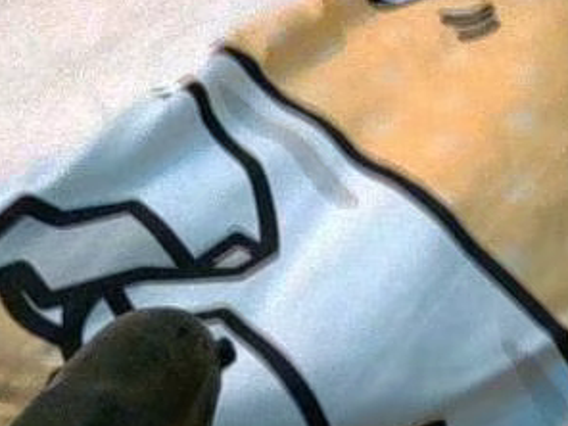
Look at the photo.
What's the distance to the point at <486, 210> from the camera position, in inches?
10
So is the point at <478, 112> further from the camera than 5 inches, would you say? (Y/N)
Y
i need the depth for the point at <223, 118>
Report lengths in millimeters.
281
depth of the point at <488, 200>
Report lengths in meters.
0.25
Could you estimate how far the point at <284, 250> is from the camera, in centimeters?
25
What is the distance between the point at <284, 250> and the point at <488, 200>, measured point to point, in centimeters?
7
